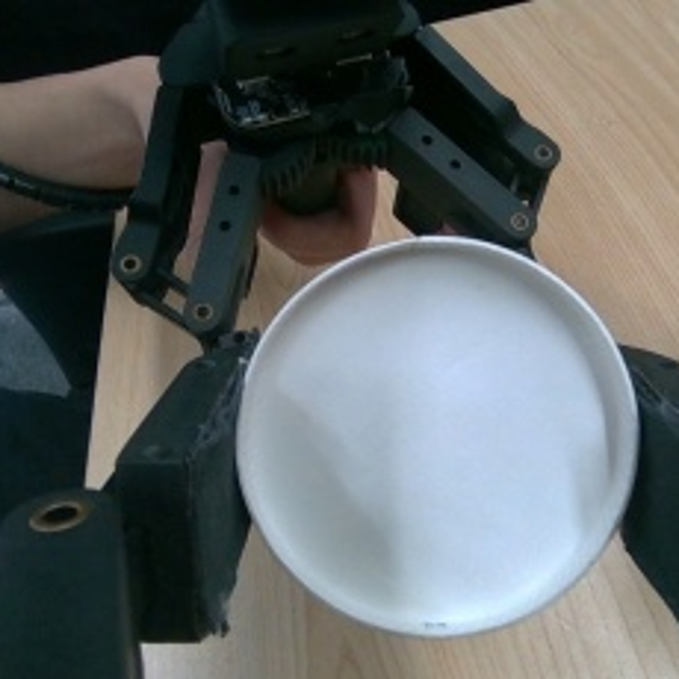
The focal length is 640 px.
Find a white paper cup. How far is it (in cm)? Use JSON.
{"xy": [438, 420], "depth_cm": 8.8}
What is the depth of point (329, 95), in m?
0.173
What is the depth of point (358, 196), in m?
0.217
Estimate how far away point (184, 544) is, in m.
0.071
